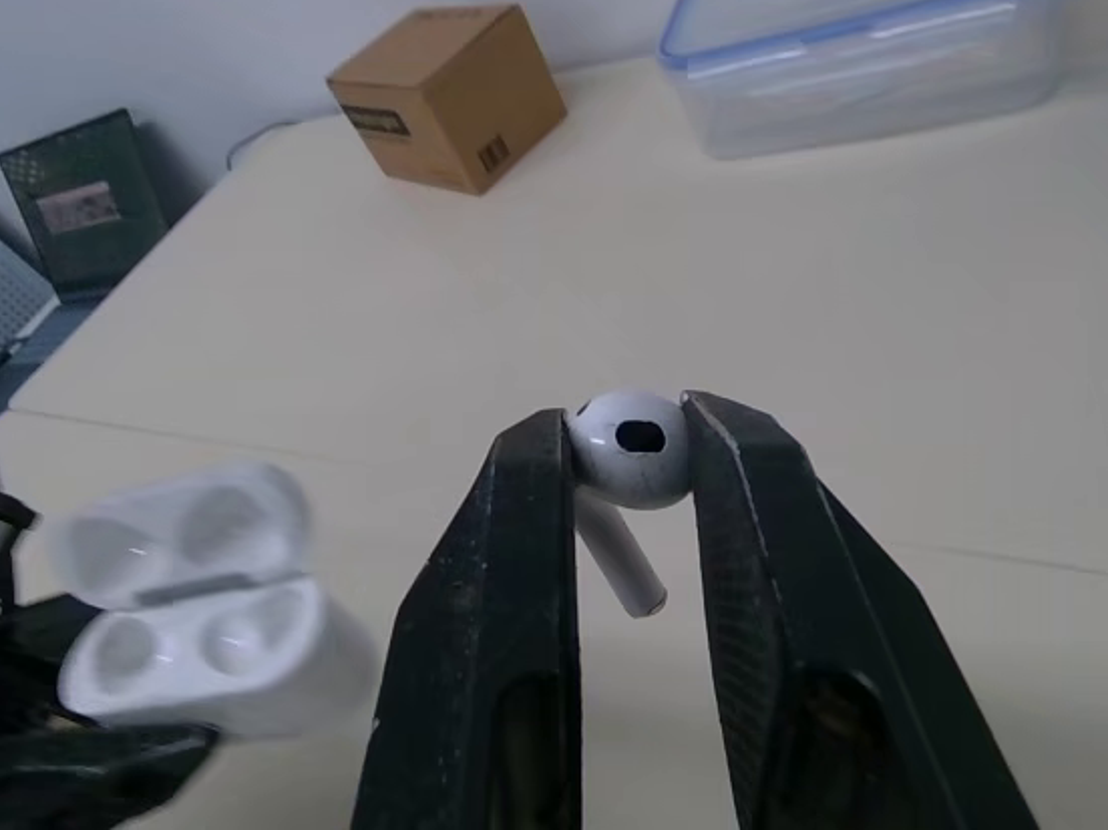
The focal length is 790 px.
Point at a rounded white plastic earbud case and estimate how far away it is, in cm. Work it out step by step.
Position in the image: (222, 638)
Edges: (206, 472), (220, 727)
Span in pixels = sqrt((220 - 206)**2 + (727 - 472)**2) = 255 px
True span ~ 4.2 cm
Distance from the camera = focal length * true span / span in pixels = 790 * 4.2 / 255 = 13.0 cm
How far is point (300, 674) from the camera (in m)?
0.123
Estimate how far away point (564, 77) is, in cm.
64.5
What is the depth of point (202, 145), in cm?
93.1
